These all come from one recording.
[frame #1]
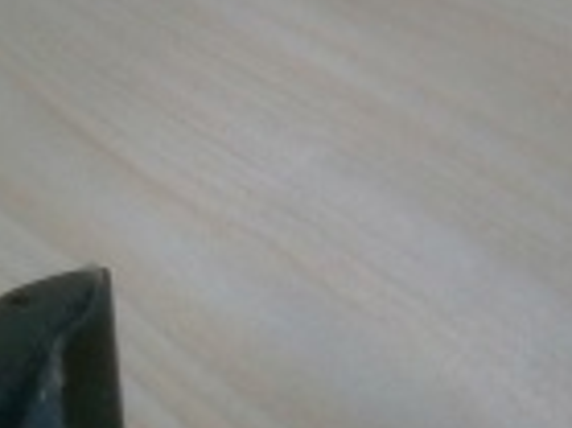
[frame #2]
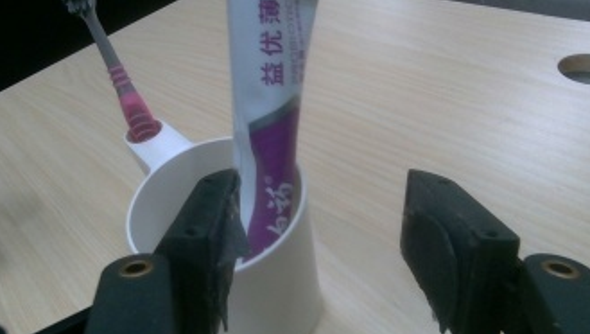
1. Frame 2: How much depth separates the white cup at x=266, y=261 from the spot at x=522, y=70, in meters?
0.208
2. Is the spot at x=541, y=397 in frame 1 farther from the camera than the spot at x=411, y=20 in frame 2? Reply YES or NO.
NO
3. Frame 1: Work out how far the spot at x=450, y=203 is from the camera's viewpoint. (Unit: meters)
0.147
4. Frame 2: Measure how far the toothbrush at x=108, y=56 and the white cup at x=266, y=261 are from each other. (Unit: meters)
0.125
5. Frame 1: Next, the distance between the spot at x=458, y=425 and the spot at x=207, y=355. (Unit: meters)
0.041
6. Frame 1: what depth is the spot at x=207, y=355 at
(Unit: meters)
0.143
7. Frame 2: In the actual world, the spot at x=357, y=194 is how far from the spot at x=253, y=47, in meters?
0.155
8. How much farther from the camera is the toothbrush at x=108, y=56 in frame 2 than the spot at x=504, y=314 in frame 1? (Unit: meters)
0.050
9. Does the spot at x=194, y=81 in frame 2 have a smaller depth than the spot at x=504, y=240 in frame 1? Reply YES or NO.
NO
